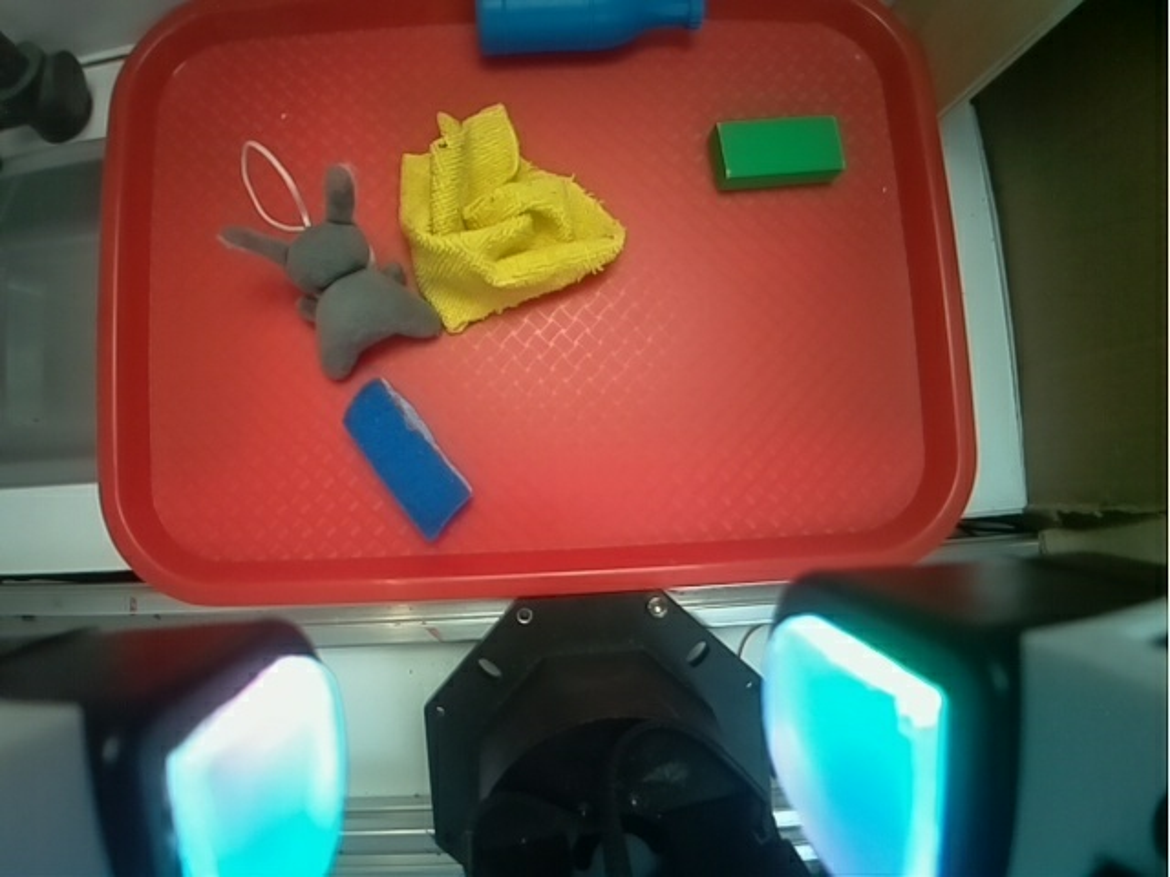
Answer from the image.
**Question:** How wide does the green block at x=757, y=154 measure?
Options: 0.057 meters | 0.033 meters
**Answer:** 0.033 meters

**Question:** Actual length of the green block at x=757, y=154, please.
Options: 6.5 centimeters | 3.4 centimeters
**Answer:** 6.5 centimeters

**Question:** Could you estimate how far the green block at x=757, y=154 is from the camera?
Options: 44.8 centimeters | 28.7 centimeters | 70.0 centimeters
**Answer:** 28.7 centimeters

